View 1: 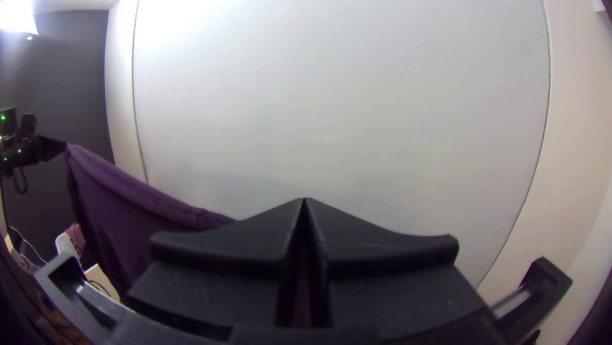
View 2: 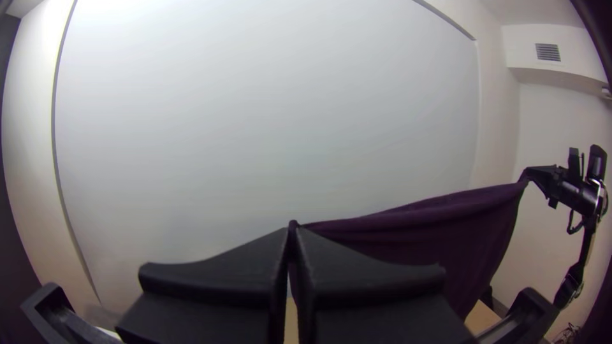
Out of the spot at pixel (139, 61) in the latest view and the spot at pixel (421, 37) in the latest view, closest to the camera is the spot at pixel (139, 61) in the latest view.
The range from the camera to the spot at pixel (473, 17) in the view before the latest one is 127 mm.
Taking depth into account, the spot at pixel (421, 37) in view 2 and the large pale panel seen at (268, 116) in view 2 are 688 mm apart.
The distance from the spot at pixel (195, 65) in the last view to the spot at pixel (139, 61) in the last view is 189 mm.
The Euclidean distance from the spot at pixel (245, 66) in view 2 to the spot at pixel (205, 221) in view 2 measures 456 mm.
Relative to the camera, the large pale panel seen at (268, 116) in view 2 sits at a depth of 584 mm.
